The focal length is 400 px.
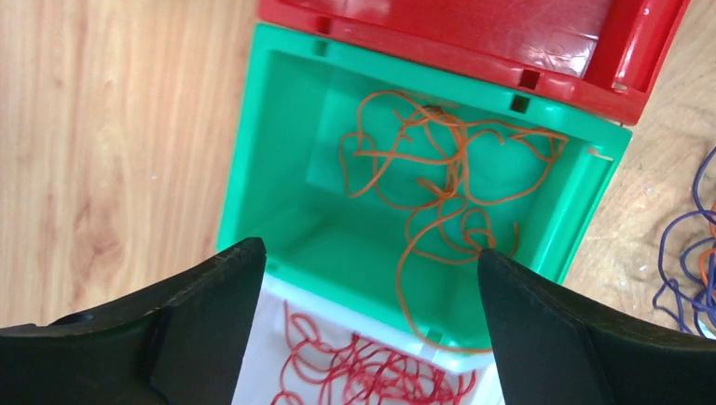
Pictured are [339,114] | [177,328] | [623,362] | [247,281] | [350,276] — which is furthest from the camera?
[339,114]

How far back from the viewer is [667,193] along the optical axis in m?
0.213

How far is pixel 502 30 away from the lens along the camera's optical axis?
0.720 feet

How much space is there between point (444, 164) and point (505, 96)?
0.298 ft

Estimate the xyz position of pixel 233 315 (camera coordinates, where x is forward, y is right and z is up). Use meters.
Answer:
(0.119, -0.037, -0.033)

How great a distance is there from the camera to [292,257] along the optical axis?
21.6 centimetres

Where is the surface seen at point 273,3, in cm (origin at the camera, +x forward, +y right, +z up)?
(17.8, -3.7, 8.8)

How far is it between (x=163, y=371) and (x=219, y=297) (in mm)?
29

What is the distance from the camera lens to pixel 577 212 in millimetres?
195

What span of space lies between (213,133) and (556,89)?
23.4cm

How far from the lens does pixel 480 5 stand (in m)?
0.220

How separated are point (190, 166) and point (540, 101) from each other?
25.3cm

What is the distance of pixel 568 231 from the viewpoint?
0.651ft

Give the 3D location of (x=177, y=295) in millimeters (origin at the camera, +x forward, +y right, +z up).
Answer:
(91, -40, -21)

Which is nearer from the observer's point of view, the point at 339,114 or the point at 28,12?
the point at 339,114

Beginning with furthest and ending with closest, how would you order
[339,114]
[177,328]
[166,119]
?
[166,119]
[339,114]
[177,328]

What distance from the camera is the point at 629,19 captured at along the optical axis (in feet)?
0.566

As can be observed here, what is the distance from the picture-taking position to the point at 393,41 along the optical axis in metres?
0.167

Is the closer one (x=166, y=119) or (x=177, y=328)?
(x=177, y=328)

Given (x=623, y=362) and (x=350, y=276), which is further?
(x=350, y=276)

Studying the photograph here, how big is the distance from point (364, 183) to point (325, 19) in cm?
11.5

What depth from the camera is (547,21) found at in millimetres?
212

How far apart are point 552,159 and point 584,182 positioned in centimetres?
3.7
